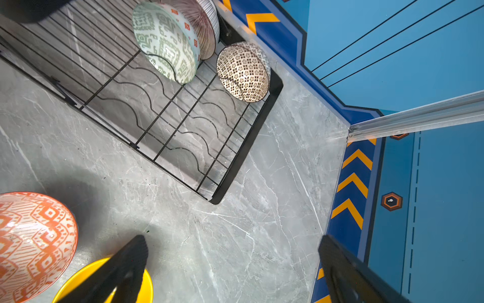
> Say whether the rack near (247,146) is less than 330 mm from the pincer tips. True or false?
true
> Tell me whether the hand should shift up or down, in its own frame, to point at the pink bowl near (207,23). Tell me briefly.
The gripper should go up.
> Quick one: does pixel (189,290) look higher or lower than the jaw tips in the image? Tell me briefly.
In the image, pixel (189,290) appears lower than the jaw tips.
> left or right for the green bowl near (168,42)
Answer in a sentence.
From the hand's current position, the green bowl near (168,42) is to the left.
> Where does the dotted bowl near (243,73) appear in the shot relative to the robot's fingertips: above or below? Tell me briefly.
In the shot, the dotted bowl near (243,73) is above the robot's fingertips.
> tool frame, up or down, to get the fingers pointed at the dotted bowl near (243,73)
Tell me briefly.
Shift up.
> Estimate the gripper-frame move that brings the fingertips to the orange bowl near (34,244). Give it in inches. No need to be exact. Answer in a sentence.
Shift 11 in to the left, 5 in down and 4 in forward.
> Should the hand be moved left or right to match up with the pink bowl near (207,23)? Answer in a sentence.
Relative to the end effector, the pink bowl near (207,23) falls on the left.
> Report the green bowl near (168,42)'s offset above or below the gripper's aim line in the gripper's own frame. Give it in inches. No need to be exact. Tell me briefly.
You'd move 4 in up.
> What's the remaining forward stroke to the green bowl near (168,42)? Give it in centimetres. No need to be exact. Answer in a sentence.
Only counting the approach direction, the green bowl near (168,42) is forward of the fingertip plane by 30 cm.
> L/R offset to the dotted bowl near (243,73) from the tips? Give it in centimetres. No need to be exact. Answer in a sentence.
Measured left/right from the fingertips, the dotted bowl near (243,73) sits 2 cm to the right.
